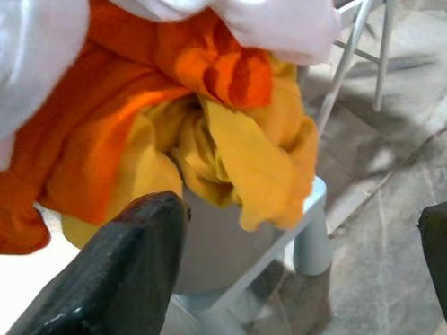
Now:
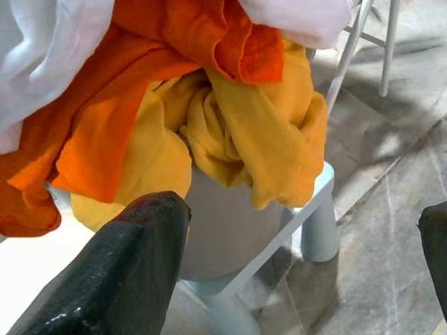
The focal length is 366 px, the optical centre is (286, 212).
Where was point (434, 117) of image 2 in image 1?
[427, 132]
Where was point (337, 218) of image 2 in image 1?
[329, 232]
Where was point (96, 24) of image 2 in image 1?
moved
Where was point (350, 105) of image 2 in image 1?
[344, 119]
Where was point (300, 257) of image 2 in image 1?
[292, 270]
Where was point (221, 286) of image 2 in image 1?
[212, 300]
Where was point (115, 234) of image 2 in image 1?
on the gripper
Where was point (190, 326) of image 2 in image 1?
out of view
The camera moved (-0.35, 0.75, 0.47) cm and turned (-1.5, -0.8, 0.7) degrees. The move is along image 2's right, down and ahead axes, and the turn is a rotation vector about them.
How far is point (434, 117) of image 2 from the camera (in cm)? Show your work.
In image 1: (427, 132)
Lens distortion: small
Corrected for the turn = (427, 132) rotated by (1.5, 0.8, -0.7) degrees = (433, 120)
Disparity in y = 120 − 117 = 3 px, too small to triangulate
Estimated depth ≈ 104.4 cm
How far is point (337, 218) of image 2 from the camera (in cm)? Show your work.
In image 1: (329, 232)
Lens distortion: small
Corrected for the turn = (329, 232) rotated by (1.5, 0.8, -0.7) degrees = (334, 222)
Disparity in y = 222 − 218 = 4 px, too small to triangulate
Estimated depth ≈ 87.5 cm
